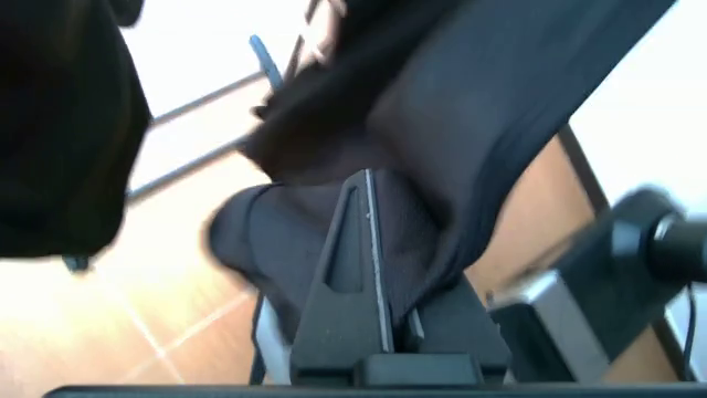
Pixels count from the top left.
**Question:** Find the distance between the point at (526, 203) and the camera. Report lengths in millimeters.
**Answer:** Around 1422 mm

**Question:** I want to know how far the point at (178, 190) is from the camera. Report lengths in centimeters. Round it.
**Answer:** Around 104 cm

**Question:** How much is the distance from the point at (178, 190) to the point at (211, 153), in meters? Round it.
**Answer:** Around 0.15 m

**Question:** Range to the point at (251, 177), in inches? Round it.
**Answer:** Around 44 in

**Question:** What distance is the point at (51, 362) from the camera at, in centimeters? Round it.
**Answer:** Around 94 cm

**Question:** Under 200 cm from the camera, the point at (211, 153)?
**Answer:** Yes

